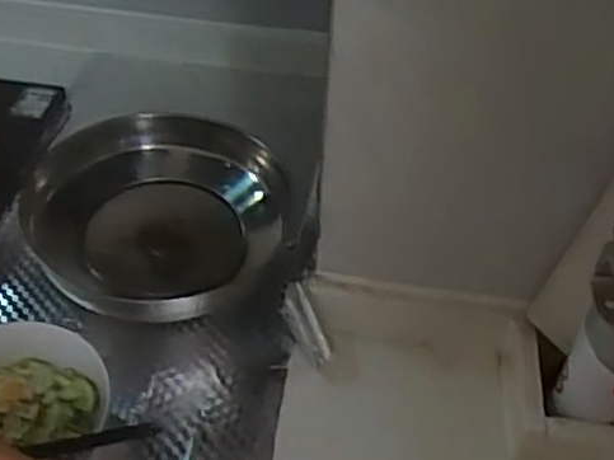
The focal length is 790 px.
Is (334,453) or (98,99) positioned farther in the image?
(98,99)

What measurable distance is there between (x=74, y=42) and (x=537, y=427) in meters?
0.894

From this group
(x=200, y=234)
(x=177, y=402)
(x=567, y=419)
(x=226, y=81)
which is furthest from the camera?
(x=226, y=81)

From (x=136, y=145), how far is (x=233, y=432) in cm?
34.7

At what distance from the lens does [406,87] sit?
2.346ft

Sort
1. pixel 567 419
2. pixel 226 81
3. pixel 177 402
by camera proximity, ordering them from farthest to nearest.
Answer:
pixel 226 81, pixel 177 402, pixel 567 419

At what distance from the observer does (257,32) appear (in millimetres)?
1096

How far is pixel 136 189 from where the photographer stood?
2.806 feet

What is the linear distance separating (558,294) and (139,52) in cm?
75.5

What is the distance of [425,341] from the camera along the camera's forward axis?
72.2 centimetres

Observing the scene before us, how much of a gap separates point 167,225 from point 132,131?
107 mm

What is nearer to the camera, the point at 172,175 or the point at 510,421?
the point at 510,421

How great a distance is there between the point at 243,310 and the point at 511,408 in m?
0.271

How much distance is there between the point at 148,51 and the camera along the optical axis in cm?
115.7

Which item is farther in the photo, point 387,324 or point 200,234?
point 200,234

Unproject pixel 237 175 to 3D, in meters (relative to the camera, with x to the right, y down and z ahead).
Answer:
(-0.075, -0.058, 0.839)

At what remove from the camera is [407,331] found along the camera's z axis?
0.719 m

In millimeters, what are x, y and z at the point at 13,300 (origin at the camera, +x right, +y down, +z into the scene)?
(-288, 69, 770)

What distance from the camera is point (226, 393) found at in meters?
0.683

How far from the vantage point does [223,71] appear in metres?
1.142

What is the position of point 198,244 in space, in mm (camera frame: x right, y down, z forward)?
(-112, 15, 814)

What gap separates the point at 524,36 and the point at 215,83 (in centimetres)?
58.4

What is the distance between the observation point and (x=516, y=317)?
0.686 m
